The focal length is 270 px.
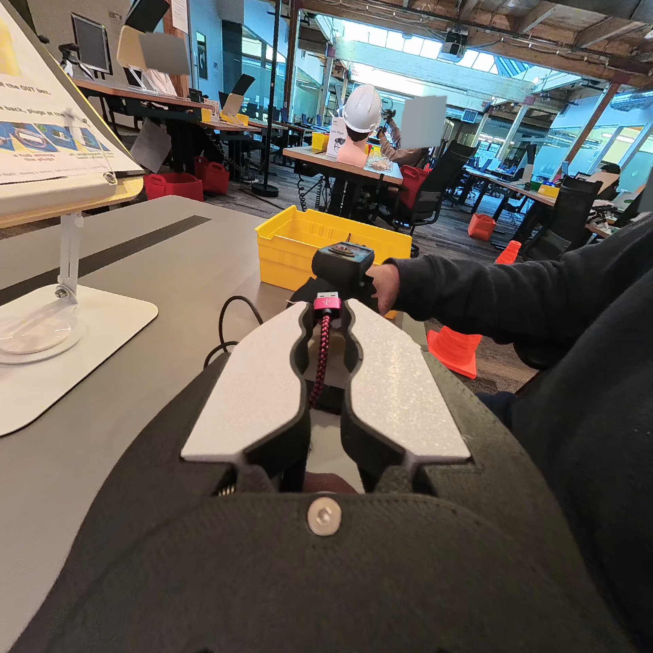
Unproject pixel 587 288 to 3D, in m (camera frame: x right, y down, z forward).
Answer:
(0.324, -0.047, 0.340)

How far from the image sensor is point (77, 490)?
0.219 m

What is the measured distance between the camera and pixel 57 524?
201mm

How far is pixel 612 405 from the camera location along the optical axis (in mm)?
230

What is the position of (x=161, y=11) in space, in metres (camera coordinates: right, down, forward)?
(-1.139, -2.167, 1.886)

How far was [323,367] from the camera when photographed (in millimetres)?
129

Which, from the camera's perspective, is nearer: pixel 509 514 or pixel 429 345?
pixel 509 514

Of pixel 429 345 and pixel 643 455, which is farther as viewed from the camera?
pixel 429 345

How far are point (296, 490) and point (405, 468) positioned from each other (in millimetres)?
226

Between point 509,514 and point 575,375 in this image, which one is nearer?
point 509,514

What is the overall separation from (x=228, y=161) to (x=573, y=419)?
4.141 meters

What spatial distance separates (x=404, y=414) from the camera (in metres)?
0.072

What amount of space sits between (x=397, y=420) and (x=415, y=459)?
10 millimetres

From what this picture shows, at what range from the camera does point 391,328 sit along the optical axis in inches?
4.16

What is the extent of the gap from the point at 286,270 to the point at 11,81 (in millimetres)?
355

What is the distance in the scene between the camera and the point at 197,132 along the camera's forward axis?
296.4 cm

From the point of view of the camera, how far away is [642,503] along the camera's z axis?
18.7 centimetres
